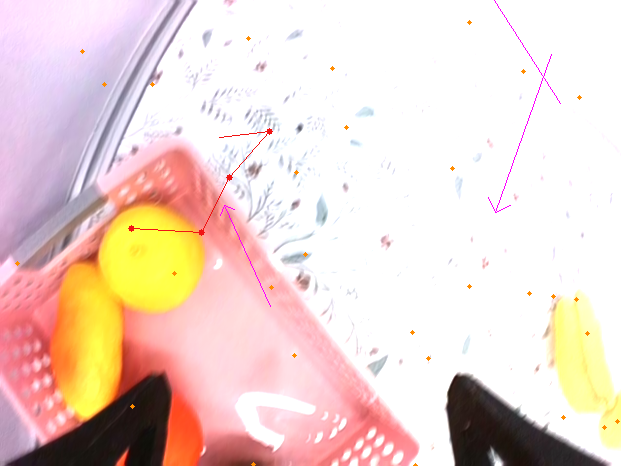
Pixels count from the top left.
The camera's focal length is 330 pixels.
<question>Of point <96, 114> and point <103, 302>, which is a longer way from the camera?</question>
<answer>Point <96, 114> is the more distant one.</answer>
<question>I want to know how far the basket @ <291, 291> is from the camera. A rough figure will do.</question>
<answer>20 cm or so.</answer>
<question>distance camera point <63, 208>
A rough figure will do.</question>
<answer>The camera is 17 cm from point <63, 208>.</answer>
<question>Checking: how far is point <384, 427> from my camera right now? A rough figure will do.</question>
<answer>I'd say 24 cm.</answer>
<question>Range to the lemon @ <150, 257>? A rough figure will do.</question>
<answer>Roughly 19 cm.</answer>
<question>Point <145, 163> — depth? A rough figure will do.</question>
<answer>The camera is 19 cm from point <145, 163>.</answer>
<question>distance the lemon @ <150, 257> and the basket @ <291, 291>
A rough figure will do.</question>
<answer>Just about 9 cm.</answer>
